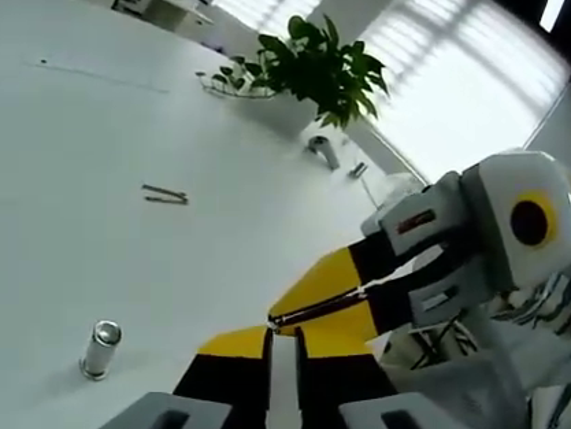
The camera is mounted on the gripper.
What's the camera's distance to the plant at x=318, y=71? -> It's roughly 71.4 centimeters from the lens.
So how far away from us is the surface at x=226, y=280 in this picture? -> Depth: 26.9 centimeters.
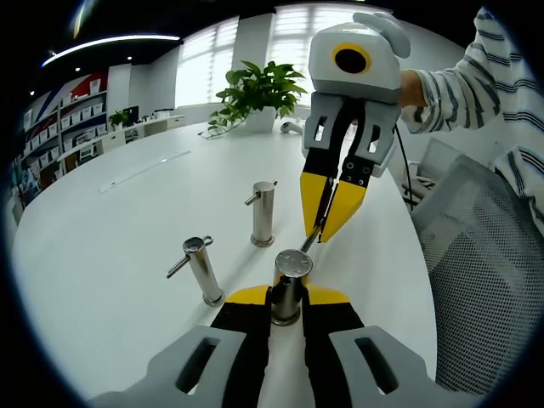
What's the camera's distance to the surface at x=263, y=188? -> It's roughly 15.6 centimeters from the lens.
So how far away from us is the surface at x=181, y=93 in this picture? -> Depth: 279.6 centimeters.
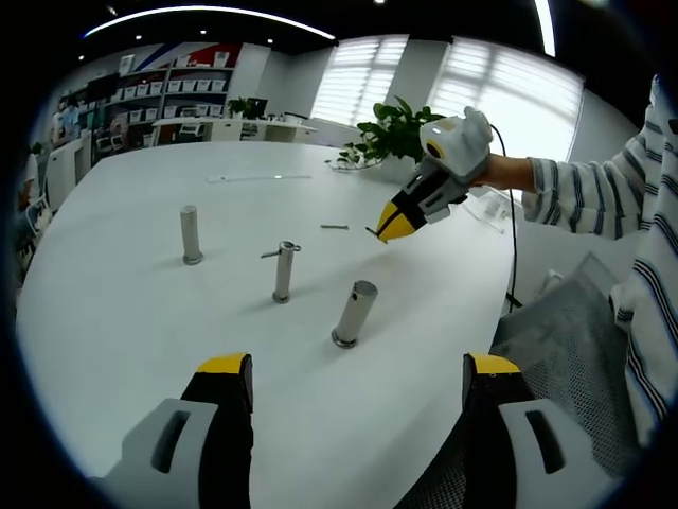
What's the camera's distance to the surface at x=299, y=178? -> It's roughly 56.1 centimeters from the lens.
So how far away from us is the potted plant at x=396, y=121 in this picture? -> Depth: 76.0 centimeters.
